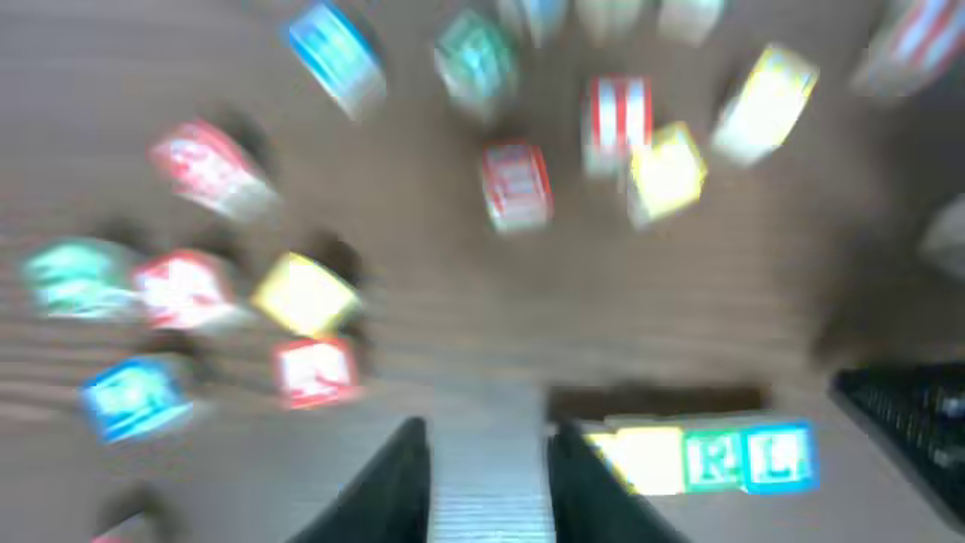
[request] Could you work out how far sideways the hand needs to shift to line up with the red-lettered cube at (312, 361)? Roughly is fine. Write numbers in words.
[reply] Eight centimetres left
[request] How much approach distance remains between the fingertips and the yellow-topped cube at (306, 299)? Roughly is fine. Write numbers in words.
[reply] Thirteen centimetres
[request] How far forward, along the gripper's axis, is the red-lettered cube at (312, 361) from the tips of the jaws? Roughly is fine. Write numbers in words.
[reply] Twelve centimetres
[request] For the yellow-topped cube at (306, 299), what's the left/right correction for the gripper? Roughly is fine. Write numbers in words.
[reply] Eight centimetres left
